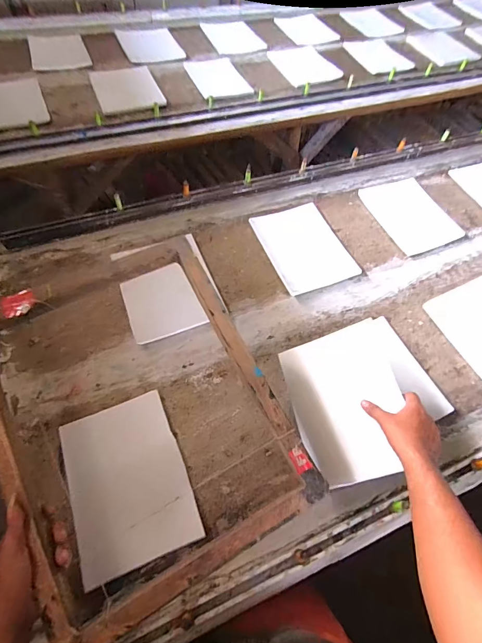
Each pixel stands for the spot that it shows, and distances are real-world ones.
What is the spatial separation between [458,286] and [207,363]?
26.44 inches

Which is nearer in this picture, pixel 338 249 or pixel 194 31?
pixel 338 249

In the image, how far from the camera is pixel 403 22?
4.985 ft

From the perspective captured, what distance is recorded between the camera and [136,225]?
3.022 ft

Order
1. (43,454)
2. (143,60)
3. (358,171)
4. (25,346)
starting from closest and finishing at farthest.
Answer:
1. (43,454)
2. (25,346)
3. (358,171)
4. (143,60)

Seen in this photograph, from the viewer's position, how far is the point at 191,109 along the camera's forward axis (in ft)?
3.829

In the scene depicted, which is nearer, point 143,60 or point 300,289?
point 300,289

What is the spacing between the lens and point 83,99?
1169 millimetres

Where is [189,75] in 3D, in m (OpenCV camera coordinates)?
(-0.184, -0.881, 1.245)

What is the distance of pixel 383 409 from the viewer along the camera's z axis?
2.011 feet

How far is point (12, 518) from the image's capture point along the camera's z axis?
0.447m

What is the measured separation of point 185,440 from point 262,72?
136.4cm

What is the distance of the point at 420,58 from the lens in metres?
1.449

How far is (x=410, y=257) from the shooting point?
0.937 metres

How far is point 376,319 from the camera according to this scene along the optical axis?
0.816m

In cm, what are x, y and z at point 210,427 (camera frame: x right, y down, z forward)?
(-6.2, 21.0, 68.9)

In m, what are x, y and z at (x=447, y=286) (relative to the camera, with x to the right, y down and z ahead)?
(0.532, -0.089, 0.895)

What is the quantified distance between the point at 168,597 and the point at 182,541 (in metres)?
0.119

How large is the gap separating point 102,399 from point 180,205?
0.552 metres

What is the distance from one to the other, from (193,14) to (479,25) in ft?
4.110

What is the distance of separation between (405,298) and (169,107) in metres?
0.968

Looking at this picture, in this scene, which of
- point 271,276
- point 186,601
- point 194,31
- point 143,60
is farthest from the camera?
point 194,31
